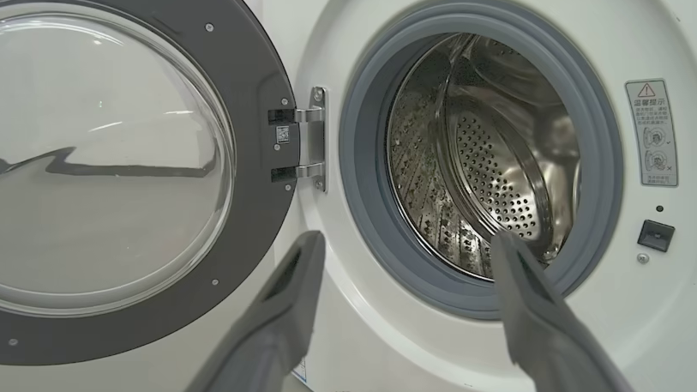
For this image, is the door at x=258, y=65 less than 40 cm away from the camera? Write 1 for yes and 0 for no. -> 0
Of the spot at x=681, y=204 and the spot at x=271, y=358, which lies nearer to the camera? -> the spot at x=271, y=358
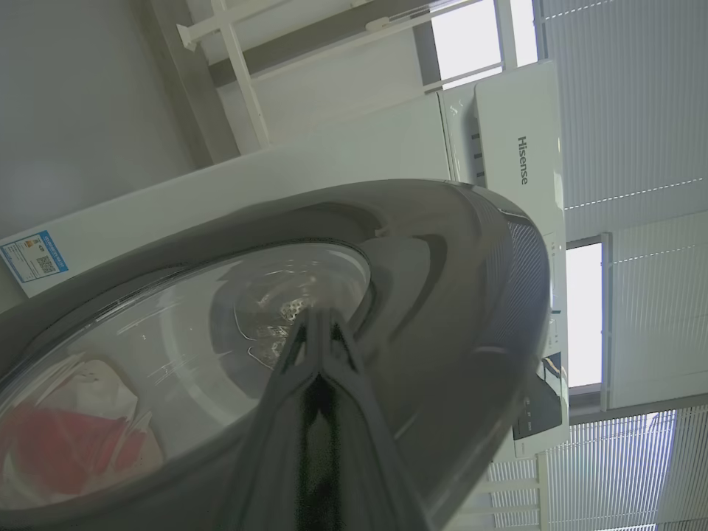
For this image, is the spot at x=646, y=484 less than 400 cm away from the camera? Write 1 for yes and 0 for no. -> 1
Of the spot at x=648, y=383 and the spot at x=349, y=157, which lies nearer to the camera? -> the spot at x=349, y=157
